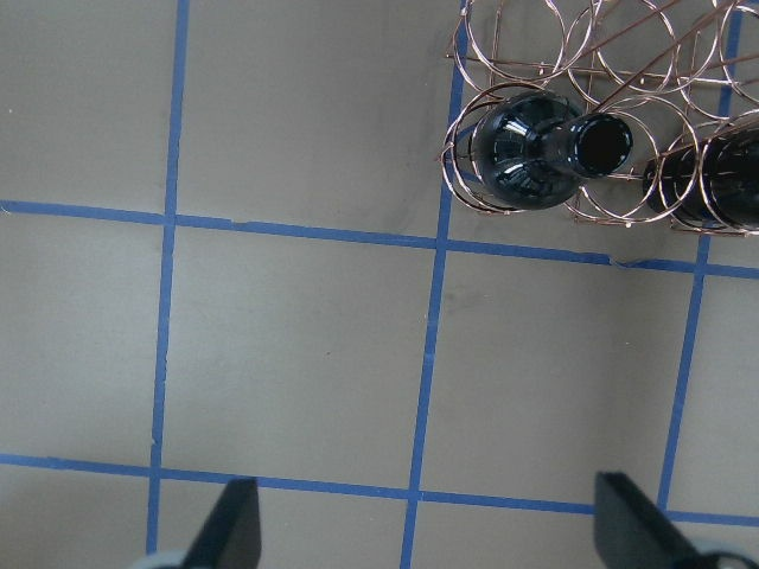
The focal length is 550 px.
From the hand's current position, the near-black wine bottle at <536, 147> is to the right.
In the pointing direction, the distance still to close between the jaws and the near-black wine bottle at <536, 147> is 14.8 cm.
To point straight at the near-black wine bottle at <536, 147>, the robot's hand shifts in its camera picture up.
